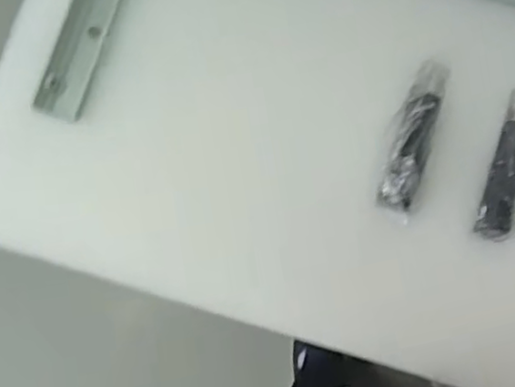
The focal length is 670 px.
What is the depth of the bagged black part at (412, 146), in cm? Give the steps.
Endpoints: (434, 61), (392, 211)
Real span ≈ 12.4 cm
Span in the image = sqrt((434 - 392)^2 + (211 - 61)^2) = 156 px
Distance from the camera = focal length * real span / span in the image = 670 * 12.4 / 156 = 53.3 cm
